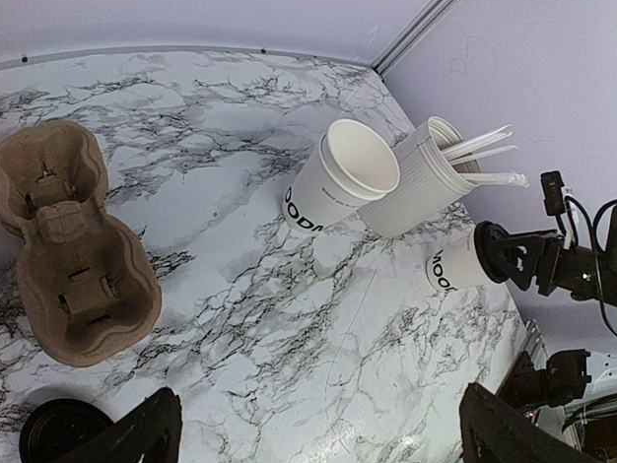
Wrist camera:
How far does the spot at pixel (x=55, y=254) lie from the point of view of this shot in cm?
20.6 centimetres.
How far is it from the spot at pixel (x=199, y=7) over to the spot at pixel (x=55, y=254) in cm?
41.2 centimetres.
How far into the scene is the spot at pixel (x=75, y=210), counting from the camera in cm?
21.5 centimetres.
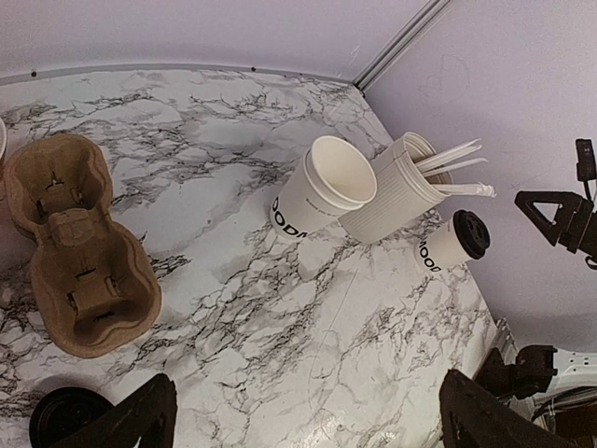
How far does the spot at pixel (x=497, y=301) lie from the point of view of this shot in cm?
66.5 centimetres.
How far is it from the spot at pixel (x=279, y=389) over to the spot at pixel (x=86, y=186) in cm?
29.2 centimetres.
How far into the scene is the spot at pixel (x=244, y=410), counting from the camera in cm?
28.2 centimetres.
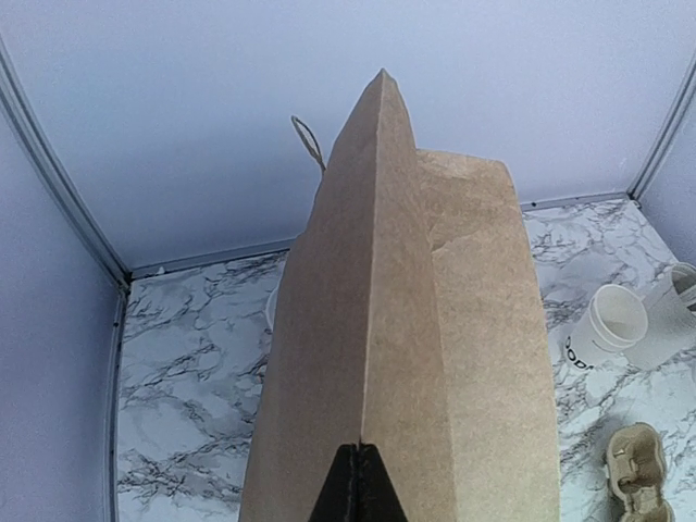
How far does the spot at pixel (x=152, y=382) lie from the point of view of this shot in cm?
47.2 centimetres.
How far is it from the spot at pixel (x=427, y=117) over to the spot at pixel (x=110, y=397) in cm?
65.3 centimetres.
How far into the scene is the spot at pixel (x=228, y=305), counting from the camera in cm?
55.7 centimetres.
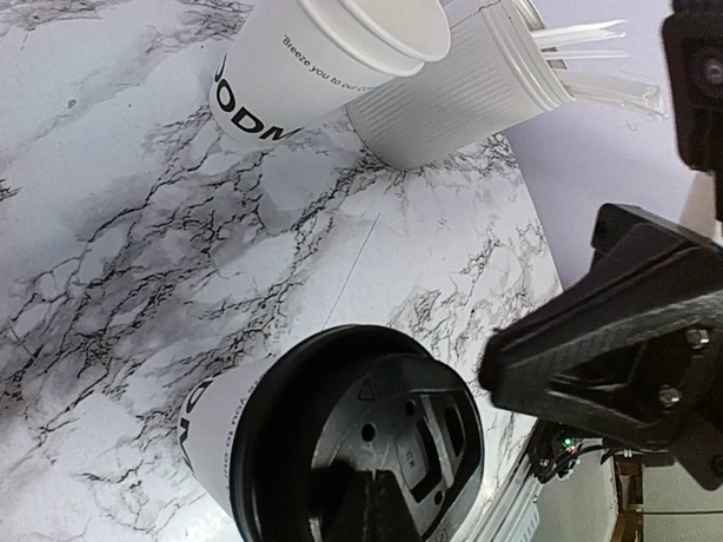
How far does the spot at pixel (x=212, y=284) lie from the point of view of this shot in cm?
20.0 centimetres.
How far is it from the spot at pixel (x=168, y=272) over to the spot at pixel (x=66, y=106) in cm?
10.8 centimetres.
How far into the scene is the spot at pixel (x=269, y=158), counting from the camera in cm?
24.2 centimetres.
